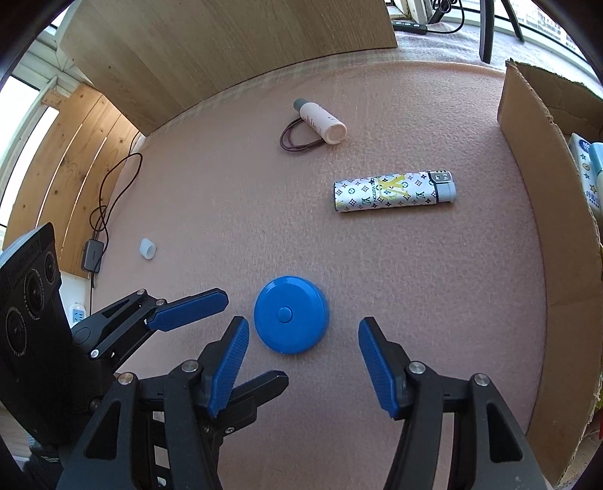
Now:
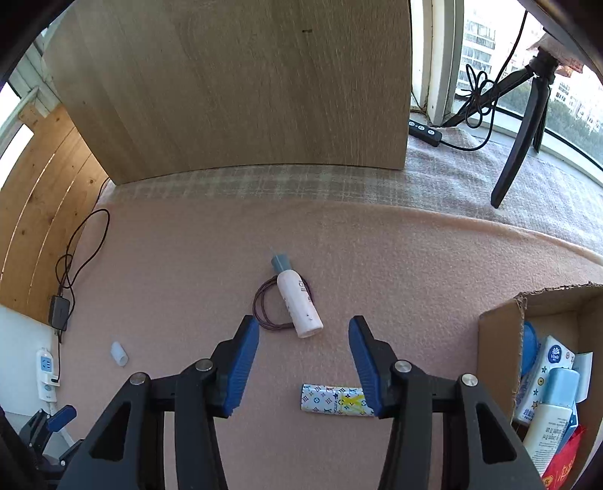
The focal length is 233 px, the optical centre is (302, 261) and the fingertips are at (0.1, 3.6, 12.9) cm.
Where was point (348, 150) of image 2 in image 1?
[346, 39]
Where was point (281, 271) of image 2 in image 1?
[303, 104]
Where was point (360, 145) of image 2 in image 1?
[355, 33]
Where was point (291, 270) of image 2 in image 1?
[312, 102]
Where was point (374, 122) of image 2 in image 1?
[360, 12]
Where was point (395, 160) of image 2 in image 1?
[386, 37]
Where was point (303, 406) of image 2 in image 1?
[338, 201]
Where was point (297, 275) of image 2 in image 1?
[318, 105]
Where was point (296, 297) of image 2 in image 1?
[318, 111]
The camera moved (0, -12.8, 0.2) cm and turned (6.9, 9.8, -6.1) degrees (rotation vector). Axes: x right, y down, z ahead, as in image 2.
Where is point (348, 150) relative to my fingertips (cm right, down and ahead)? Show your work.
Match in image 1: (346, 39)
Lens distortion: too large to triangulate
Depth ~ 21.9 cm
Right of the camera ~ 4.8 cm
Down from the camera ~ -11.5 cm
From the fingertips = (right, down, depth) - fingertips = (4.8, -11.5, 21.9) - (0.1, 3.6, 12.9) = (4.7, -15.1, 9.0) cm
Between the fingers? no
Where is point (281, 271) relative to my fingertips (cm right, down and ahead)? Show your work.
Match in image 1: (303, 104)
Lens distortion: too large to triangulate
Depth ~ 19.0 cm
Right of the camera = (x - centre x) * depth / focal length = (281 - 302) * 19.0 / 233 = -1.7 cm
Down from the camera = (y - centre y) * depth / focal length = (271 - 261) * 19.0 / 233 = 0.8 cm
From the fingertips = (right, down, depth) - fingertips = (-1.7, 0.8, 19.0) - (0.1, 3.6, 12.9) = (-1.8, -2.8, 6.1) cm
Between the fingers? no
